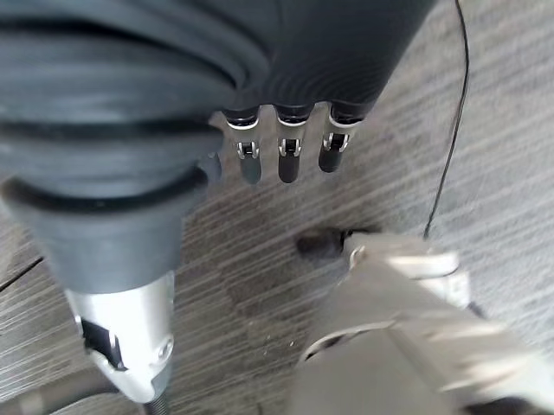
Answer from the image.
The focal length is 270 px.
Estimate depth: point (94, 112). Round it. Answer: Looks like 4 centimetres.
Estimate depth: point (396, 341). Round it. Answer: Looks like 18 centimetres.
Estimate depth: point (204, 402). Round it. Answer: Looks like 68 centimetres.
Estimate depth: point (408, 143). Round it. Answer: Looks like 56 centimetres.
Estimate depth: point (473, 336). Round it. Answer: Looks like 17 centimetres.
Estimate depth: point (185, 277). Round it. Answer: Looks like 67 centimetres.
